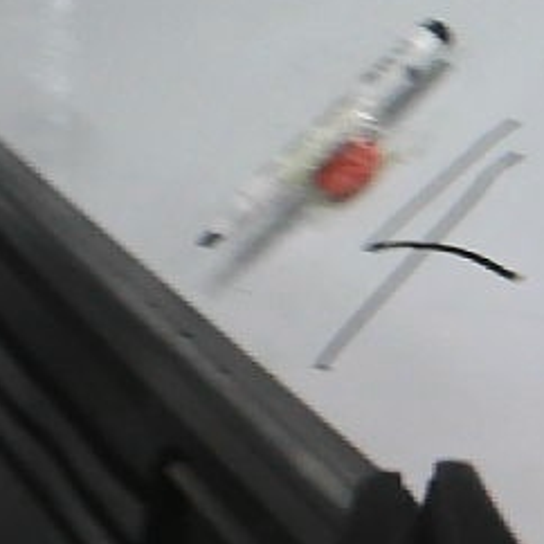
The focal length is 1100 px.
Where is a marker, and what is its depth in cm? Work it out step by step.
Position in the image: (385, 88)
Edge pixels: (235, 233), (448, 30)
Size in pixels = sqrt((448 - 235)**2 + (233 - 30)**2) = 294 px
Actual size ~ 12.0 cm
Depth = focal length * actual size / size in pixels = 1100 * 12.0 / 294 = 44.9 cm
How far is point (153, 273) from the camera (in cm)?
47.7
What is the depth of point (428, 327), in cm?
38.2
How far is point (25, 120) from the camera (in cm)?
61.4
